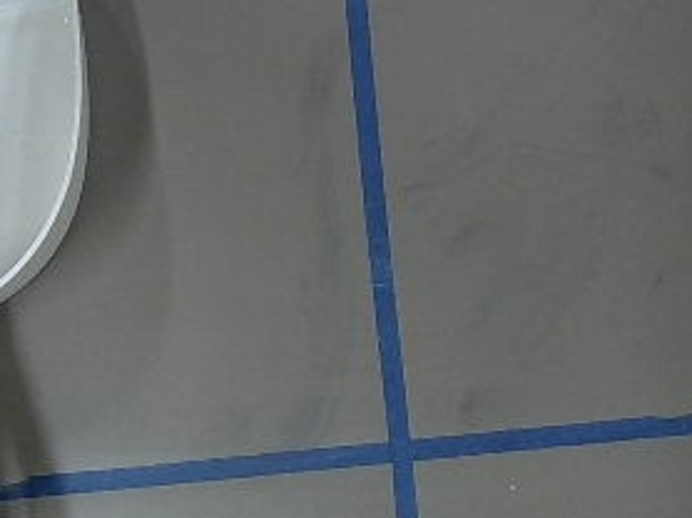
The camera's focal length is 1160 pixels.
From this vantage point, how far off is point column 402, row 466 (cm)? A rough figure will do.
53 centimetres
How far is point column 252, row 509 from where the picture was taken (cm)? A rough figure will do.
53 centimetres
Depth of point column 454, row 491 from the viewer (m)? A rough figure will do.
0.53 metres
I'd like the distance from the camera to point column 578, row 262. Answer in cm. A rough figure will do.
53 centimetres
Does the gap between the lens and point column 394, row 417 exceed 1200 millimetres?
no
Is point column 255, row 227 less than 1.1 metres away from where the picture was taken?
yes
